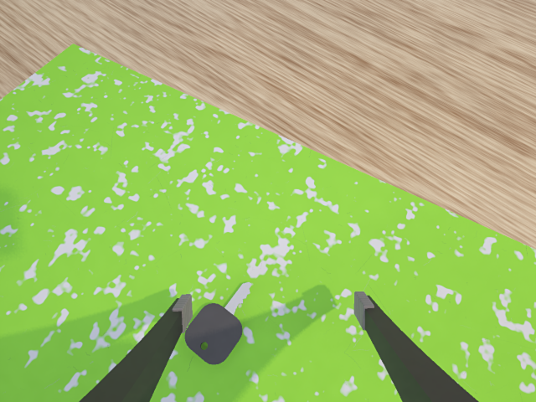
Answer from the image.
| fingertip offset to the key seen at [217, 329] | Left by 31 mm, down by 17 mm and forward by 3 mm |
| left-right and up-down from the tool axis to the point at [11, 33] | Left by 233 mm and up by 187 mm |
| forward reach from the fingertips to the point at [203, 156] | 72 mm |
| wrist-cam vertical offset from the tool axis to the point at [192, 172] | Up by 67 mm |
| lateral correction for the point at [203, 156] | Left by 50 mm |
